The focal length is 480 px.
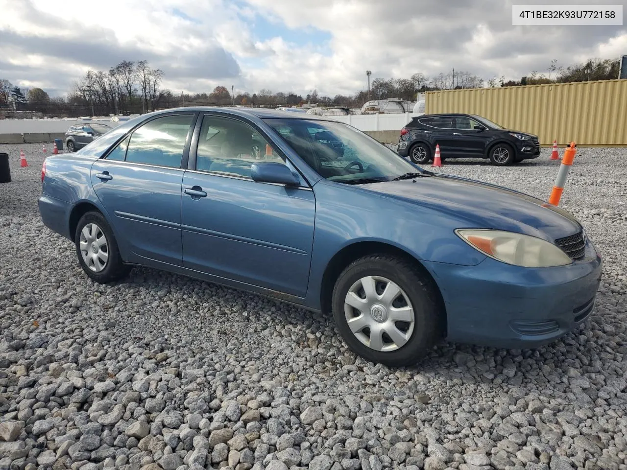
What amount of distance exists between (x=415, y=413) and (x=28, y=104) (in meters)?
61.5

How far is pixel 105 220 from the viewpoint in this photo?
4.12 metres

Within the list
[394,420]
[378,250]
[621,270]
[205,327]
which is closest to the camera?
[394,420]

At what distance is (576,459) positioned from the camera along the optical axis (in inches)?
83.7

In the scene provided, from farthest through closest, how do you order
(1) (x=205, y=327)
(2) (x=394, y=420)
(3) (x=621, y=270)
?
(3) (x=621, y=270)
(1) (x=205, y=327)
(2) (x=394, y=420)

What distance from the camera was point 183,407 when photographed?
253 centimetres

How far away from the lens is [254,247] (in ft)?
10.6

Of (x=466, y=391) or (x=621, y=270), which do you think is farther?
(x=621, y=270)

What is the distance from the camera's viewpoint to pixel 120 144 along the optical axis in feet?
13.8

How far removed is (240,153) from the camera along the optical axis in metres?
3.51

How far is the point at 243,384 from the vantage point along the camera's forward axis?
2742 millimetres

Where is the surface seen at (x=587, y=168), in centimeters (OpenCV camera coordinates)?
(754, -184, 1312)

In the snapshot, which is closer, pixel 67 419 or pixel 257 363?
pixel 67 419

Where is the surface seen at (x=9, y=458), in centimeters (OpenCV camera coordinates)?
(-136, 100, 213)

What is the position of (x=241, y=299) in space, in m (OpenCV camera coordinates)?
(-0.60, 0.54, 4.01)

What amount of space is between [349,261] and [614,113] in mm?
21180

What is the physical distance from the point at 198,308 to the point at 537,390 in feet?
8.17

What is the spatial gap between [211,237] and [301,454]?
1746mm

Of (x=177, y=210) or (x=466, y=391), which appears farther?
(x=177, y=210)

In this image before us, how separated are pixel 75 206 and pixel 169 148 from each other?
1182 mm

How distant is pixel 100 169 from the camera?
4.17 m

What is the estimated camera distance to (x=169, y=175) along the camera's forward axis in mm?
3707

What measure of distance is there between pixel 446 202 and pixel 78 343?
2595 mm
